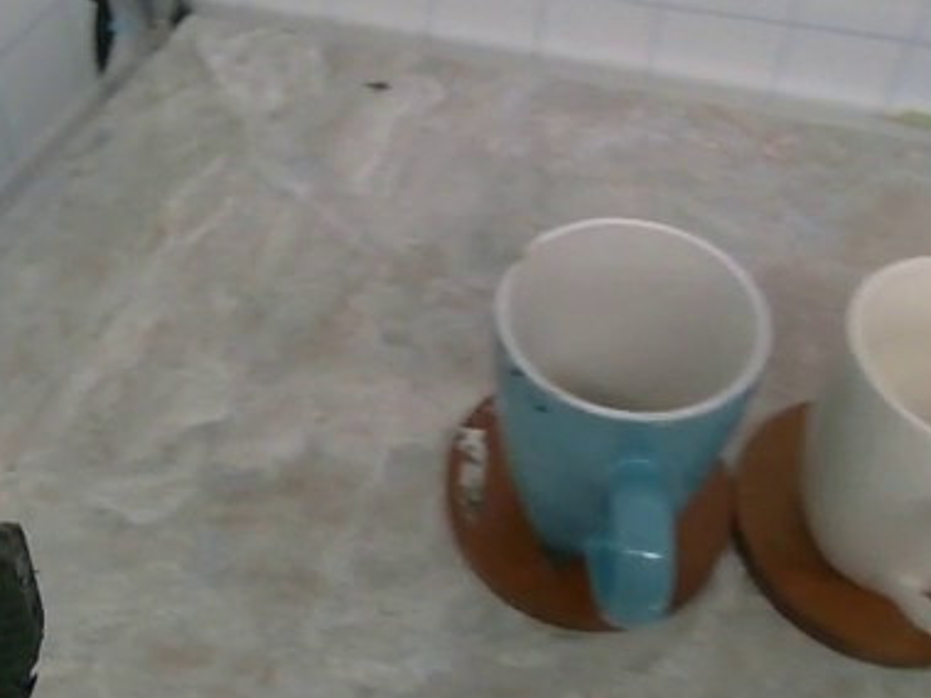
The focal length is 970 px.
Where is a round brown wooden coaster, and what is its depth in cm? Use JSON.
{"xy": [544, 586], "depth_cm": 33.7}
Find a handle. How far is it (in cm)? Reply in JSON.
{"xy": [630, 561], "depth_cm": 25.2}
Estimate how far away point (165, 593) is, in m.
0.339
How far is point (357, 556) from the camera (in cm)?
35.3
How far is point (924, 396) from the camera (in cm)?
34.1
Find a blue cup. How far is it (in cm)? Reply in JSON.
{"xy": [630, 323], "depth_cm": 33.7}
